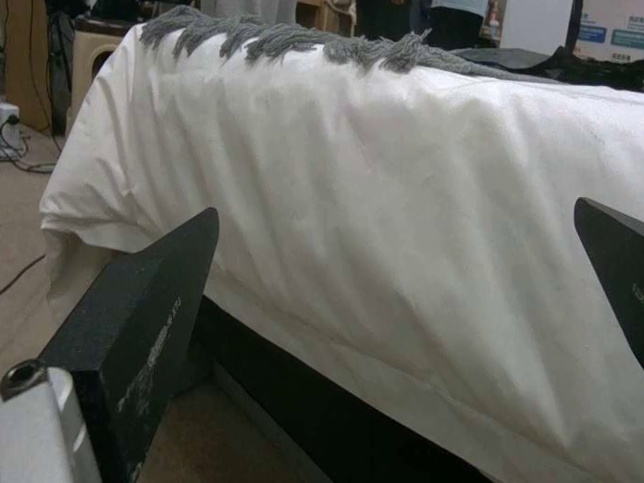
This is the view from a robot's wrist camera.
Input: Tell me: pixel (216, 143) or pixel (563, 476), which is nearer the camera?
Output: Looks like pixel (563, 476).
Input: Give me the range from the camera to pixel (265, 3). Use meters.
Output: Looks like 1.034 meters.
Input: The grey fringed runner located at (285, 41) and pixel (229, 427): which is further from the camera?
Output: Pixel (229, 427) is more distant.
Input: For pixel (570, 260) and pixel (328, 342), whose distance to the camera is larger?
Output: Pixel (328, 342) is more distant.
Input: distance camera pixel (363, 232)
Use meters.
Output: Looks like 0.333 meters.
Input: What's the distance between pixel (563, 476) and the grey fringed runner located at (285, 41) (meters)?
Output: They're about 0.346 meters apart.
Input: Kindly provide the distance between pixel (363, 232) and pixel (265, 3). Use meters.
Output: ~0.827 meters
